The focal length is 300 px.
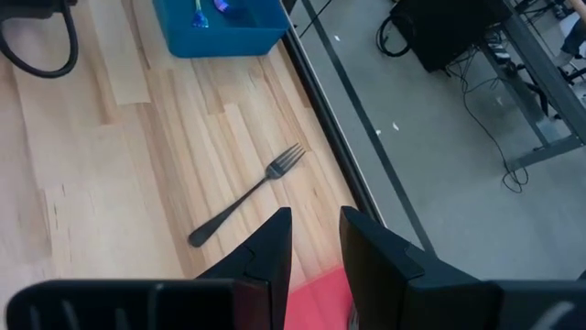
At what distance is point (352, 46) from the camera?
203.0cm

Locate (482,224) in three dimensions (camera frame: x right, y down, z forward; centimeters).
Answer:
(123.7, 36.7, 189.3)

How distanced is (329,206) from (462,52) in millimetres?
2239

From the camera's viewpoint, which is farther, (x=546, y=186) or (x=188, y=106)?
(x=546, y=186)

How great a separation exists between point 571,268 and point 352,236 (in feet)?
9.614

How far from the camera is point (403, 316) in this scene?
0.200 feet

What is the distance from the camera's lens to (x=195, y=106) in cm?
42.2

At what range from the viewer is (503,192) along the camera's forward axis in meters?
2.118

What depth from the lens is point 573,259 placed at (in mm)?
2164

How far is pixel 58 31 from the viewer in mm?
379

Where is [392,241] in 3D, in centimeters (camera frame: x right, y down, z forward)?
(2.7, 1.9, 7.7)

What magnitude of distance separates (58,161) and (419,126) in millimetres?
2037

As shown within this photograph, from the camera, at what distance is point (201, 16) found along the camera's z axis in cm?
48.1

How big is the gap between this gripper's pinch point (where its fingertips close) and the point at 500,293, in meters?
0.074

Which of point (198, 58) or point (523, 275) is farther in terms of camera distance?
point (523, 275)

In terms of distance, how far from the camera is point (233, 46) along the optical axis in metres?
0.457

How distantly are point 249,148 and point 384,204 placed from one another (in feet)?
4.344

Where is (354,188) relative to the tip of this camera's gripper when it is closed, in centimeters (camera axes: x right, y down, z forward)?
(9.3, 1.6, 36.9)

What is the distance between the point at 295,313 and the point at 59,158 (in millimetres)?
329

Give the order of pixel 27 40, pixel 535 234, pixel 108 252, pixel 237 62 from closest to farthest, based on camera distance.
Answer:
pixel 108 252
pixel 27 40
pixel 237 62
pixel 535 234

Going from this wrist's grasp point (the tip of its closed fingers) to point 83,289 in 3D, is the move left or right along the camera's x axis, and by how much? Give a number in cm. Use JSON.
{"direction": "left", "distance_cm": 3.5}

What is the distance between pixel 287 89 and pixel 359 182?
199mm

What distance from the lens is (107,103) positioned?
371 mm

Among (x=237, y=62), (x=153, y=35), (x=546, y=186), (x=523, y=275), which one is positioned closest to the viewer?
(x=153, y=35)

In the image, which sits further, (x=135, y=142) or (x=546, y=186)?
(x=546, y=186)

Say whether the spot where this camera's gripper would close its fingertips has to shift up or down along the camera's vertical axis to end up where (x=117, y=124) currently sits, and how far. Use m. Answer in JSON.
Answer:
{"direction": "up", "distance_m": 0.071}

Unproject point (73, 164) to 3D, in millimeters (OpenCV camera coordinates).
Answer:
(-243, -3, 331)
